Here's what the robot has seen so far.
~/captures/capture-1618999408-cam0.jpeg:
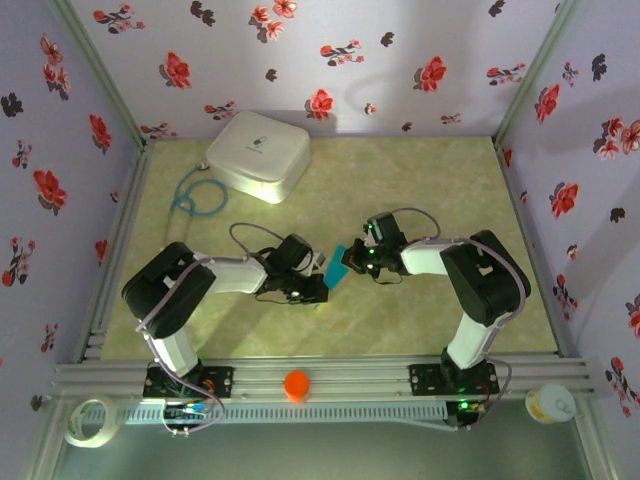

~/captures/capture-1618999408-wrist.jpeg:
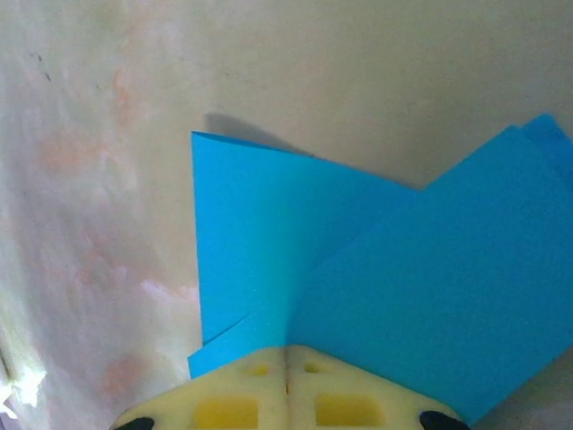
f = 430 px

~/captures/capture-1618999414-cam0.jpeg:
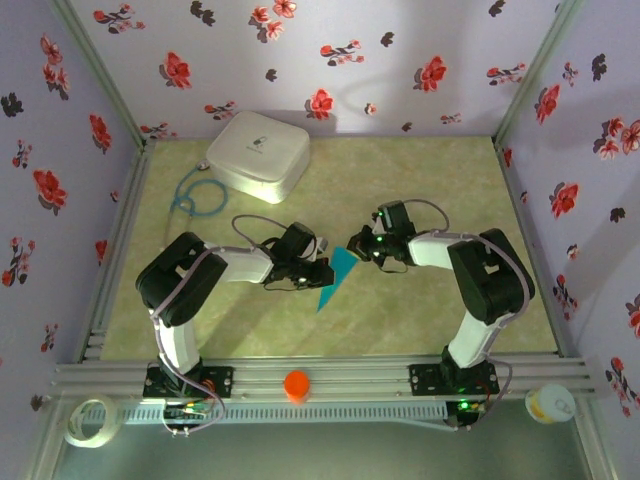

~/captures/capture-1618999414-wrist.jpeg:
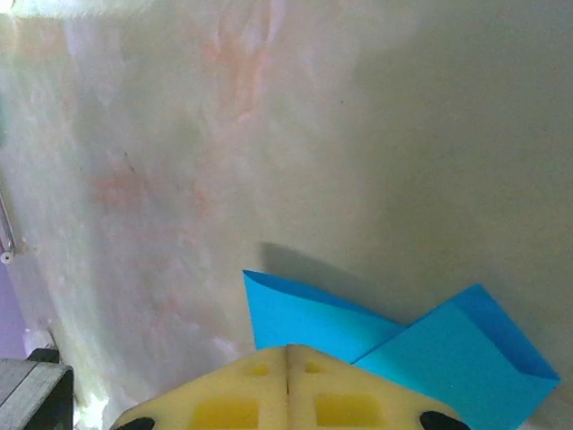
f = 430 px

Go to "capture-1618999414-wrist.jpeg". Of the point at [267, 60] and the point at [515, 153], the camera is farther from the point at [267, 60].
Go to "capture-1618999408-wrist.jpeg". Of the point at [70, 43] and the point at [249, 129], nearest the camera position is the point at [249, 129].
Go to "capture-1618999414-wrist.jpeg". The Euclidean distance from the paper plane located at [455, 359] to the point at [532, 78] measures 6 centimeters.
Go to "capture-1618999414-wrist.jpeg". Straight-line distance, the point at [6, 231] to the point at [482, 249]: 51 centimeters.
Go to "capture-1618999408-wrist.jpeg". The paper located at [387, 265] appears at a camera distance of 7 centimeters.
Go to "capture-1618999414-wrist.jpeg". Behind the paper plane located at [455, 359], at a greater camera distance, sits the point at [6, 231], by 37 centimeters.
